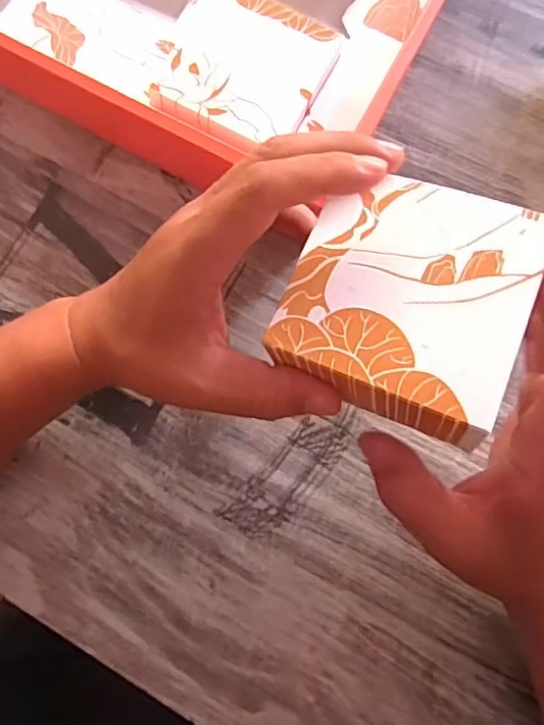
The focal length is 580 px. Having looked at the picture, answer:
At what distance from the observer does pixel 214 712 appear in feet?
1.08

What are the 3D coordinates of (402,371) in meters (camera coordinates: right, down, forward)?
(0.045, 0.002, 0.217)

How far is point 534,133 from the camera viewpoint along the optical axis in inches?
15.18

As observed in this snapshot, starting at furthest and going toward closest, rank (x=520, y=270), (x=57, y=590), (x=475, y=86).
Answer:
(x=475, y=86) > (x=57, y=590) > (x=520, y=270)

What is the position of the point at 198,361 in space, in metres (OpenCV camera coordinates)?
(-0.031, -0.002, 0.239)

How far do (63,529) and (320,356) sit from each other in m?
0.20

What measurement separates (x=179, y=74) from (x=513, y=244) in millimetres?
209

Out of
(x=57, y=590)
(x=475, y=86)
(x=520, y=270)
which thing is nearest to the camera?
(x=520, y=270)

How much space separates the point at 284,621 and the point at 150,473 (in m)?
0.11

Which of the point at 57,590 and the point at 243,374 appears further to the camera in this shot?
the point at 57,590

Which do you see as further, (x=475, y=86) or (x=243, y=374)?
(x=475, y=86)

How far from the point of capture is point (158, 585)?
33.5cm

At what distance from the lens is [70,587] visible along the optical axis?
330 mm

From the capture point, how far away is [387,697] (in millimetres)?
339

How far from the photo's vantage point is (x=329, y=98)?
0.34 metres

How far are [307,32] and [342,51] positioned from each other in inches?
1.20

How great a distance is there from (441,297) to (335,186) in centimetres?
5.7

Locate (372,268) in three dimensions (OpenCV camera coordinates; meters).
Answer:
(0.038, -0.038, 0.227)

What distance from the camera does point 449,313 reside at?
21.8cm

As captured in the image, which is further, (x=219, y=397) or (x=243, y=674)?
(x=243, y=674)

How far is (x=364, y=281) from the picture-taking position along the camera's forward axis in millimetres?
227

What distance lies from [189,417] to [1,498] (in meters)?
0.12

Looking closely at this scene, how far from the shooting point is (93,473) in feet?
1.11
